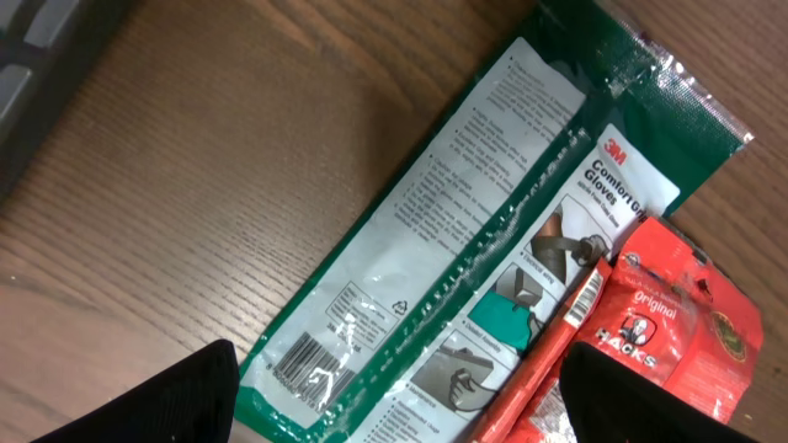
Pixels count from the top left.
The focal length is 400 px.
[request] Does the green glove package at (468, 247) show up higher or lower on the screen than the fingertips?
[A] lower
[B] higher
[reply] B
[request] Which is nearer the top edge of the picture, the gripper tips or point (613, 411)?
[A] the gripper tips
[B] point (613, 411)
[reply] A
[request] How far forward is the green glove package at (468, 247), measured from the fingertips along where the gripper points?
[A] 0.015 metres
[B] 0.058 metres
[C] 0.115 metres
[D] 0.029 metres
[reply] C
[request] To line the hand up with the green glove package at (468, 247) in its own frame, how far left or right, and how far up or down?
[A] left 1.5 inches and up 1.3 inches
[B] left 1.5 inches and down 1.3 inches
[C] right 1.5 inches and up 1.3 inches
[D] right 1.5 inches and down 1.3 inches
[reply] D
